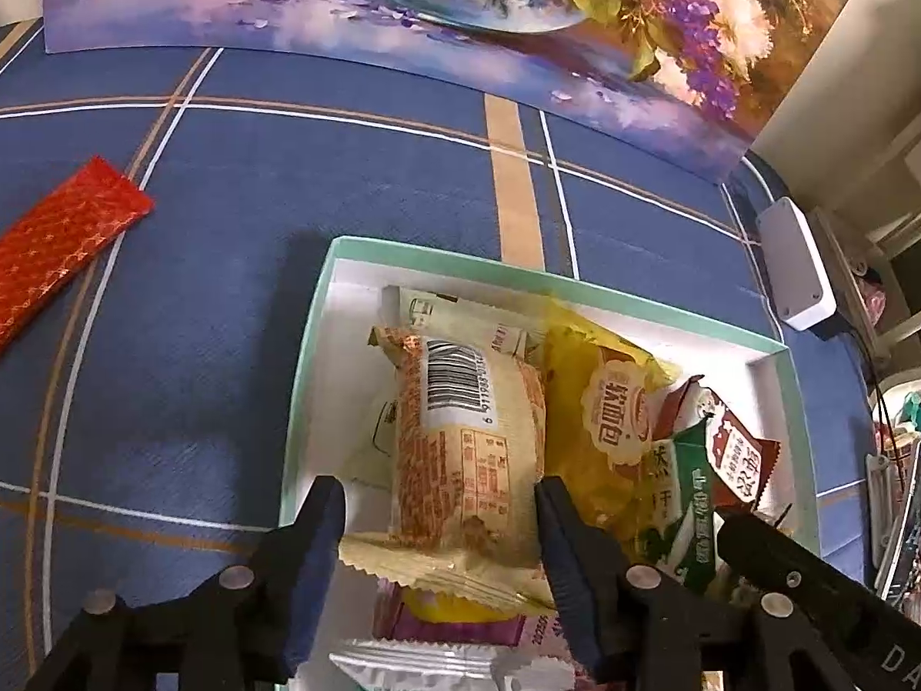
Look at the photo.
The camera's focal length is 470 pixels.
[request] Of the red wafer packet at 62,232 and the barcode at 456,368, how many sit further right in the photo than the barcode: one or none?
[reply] None.
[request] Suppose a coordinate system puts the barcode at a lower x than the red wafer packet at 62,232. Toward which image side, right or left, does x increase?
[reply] Left.
